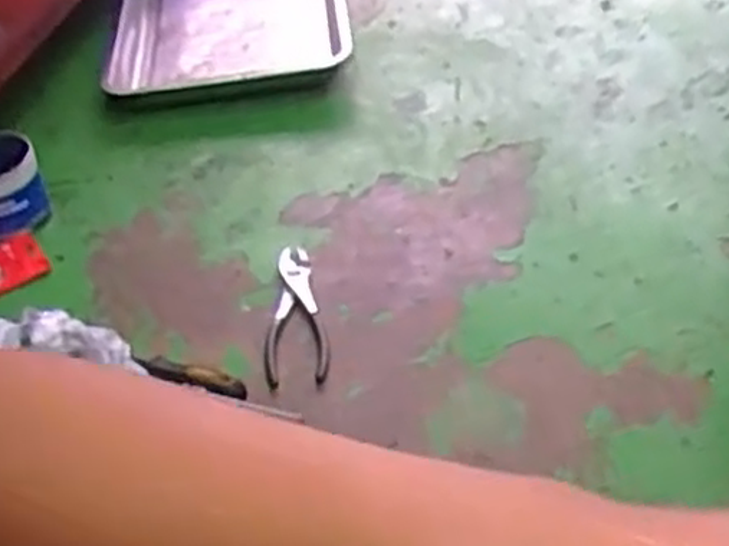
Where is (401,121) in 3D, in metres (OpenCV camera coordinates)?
(0.050, -0.204, 1.366)

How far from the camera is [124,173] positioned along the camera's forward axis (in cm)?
136.1

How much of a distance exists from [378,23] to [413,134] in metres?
0.332

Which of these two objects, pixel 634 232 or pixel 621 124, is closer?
pixel 634 232

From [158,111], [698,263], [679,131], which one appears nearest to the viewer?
[698,263]

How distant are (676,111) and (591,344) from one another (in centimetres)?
40.5

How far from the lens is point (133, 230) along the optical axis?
1.285 metres

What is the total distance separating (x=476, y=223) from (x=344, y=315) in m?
0.192

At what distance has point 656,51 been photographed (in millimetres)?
1392

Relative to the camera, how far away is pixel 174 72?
159.1cm

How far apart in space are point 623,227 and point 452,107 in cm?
33.2

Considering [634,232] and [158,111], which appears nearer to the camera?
[634,232]

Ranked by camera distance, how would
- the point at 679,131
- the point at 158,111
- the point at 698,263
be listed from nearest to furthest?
the point at 698,263 < the point at 679,131 < the point at 158,111

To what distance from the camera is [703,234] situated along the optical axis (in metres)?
1.157

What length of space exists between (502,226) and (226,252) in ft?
1.070

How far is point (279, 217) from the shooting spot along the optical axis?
4.069ft

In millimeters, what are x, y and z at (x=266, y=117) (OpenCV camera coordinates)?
(-133, -213, 1385)

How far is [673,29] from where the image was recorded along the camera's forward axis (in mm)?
1441

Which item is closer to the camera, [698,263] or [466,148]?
[698,263]

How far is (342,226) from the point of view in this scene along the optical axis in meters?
1.227

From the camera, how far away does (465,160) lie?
4.178 ft

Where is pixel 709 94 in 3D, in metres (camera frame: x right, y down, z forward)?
(0.448, -0.232, 1.322)

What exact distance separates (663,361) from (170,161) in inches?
26.85
